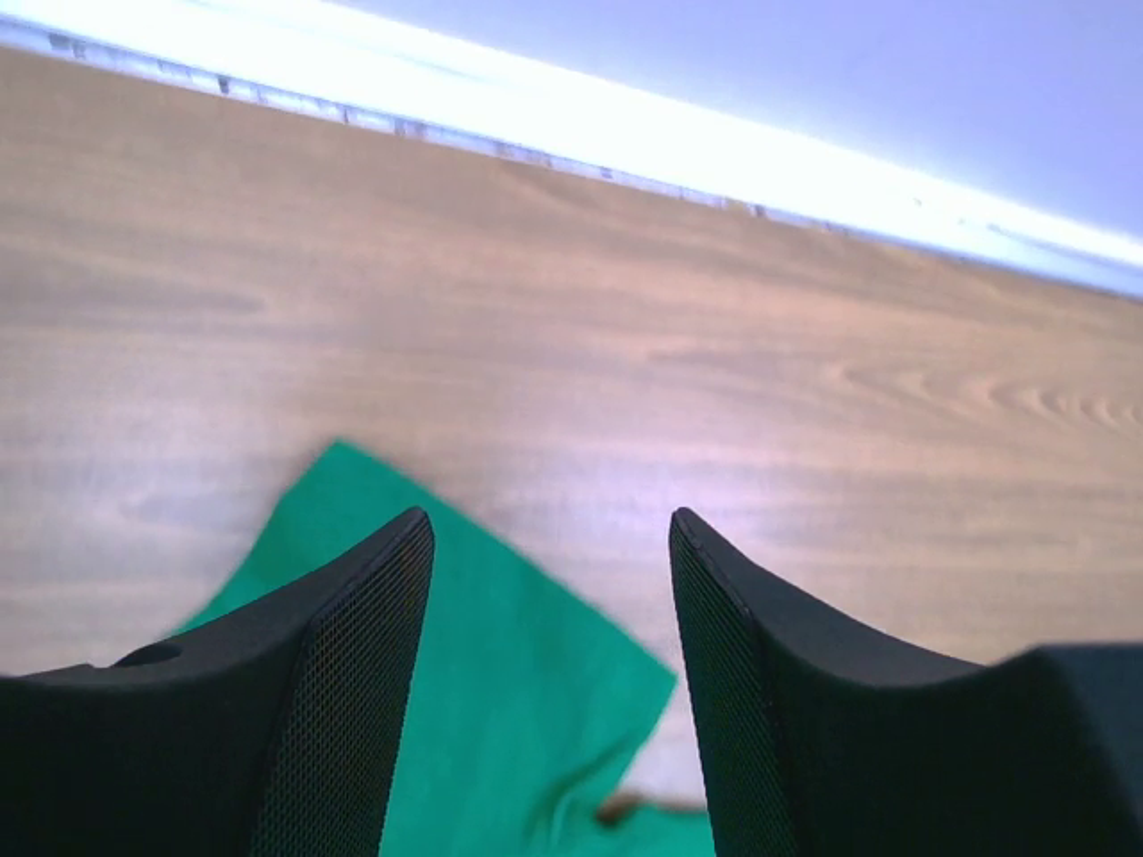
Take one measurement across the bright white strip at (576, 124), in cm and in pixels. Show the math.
Physical size ≈ 3.2 cm
Opposite edges: (569, 157), (588, 78)
Size in pixels = √((588 − 569)² + (157 − 78)²) = 81 px
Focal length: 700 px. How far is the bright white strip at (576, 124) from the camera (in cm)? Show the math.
Distance = focal length × physical size ÷ size in pixels = 700 × 3.2 ÷ 81 = 27.7 cm
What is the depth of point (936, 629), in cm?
33.6
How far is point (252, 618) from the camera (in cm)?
8.8
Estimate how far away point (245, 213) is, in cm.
24.1
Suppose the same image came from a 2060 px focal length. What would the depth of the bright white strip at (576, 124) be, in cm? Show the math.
Distance = focal length × physical size ÷ size in pixels = 2060 × 3.2 ÷ 81 = 81.4 cm
